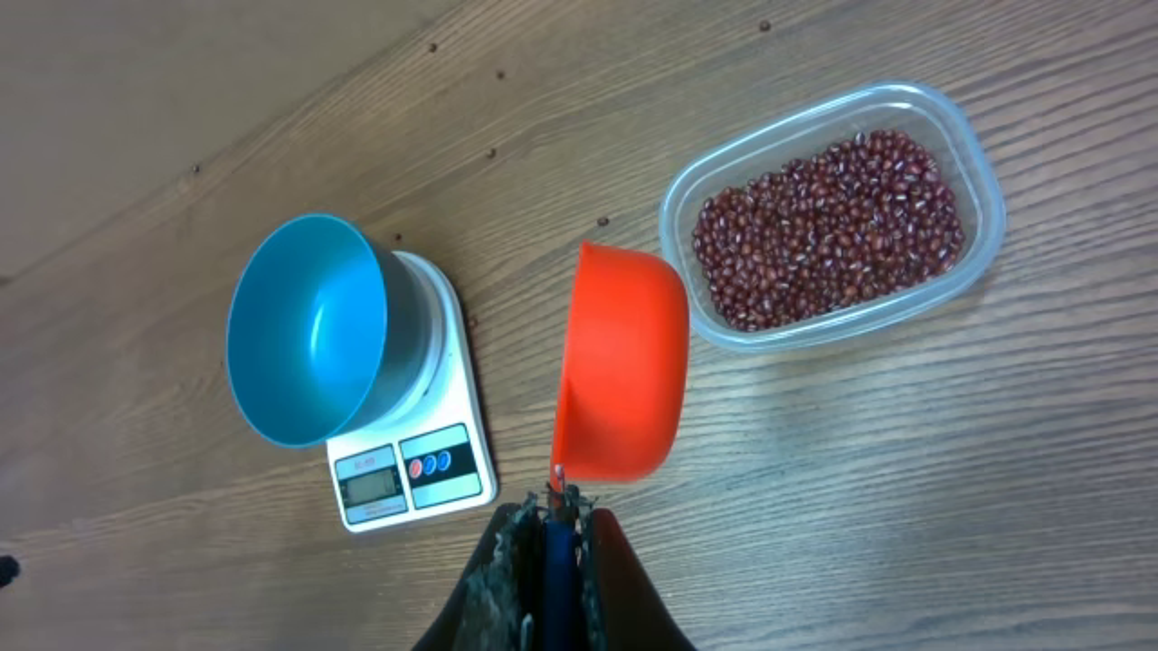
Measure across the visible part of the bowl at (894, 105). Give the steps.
Actual size ~ 12.0 cm
Edges: (788, 117), (875, 327)
Apparent size = sqrt((875 - 788)**2 + (327 - 117)**2) = 227 px
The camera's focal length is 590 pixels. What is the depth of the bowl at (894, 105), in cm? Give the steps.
Distance from the camera = focal length * actual size / apparent size = 590 * 12.0 / 227 = 31.2 cm
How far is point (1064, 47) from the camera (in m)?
0.321
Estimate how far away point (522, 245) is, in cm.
46.4
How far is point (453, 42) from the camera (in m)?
0.526
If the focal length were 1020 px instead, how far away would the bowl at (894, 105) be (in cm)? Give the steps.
Distance from the camera = focal length * actual size / apparent size = 1020 * 12.0 / 227 = 53.9 cm
